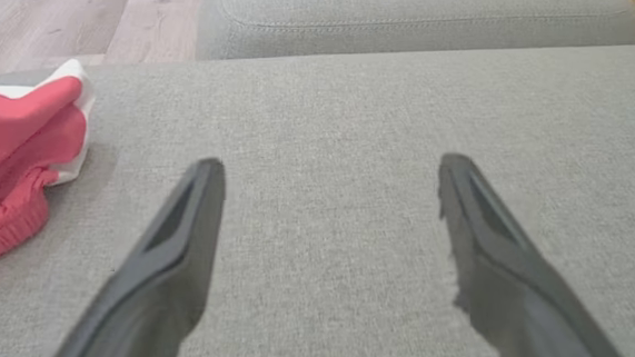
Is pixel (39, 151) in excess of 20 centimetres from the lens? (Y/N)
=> Y
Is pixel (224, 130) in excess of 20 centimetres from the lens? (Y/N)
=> Y
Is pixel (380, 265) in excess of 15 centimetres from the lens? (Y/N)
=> Y
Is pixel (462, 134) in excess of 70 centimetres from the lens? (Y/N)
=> N
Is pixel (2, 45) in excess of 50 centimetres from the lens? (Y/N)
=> Y
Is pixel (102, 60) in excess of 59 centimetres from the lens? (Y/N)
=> Y
